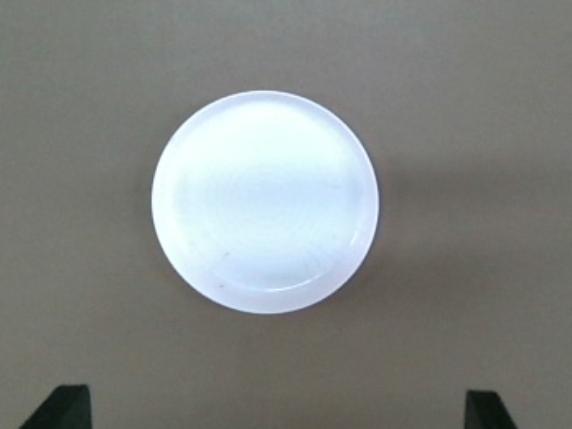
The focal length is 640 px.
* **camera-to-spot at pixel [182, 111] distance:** 0.535 metres.
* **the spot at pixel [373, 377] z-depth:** 0.565 metres.
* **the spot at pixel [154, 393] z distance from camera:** 0.580 metres.
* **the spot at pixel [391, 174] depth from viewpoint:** 0.533 metres.
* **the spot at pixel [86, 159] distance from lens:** 0.547 metres.
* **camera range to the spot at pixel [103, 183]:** 0.550 metres.
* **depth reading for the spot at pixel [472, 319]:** 0.550 metres.
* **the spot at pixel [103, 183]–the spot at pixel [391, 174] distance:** 0.244 metres.
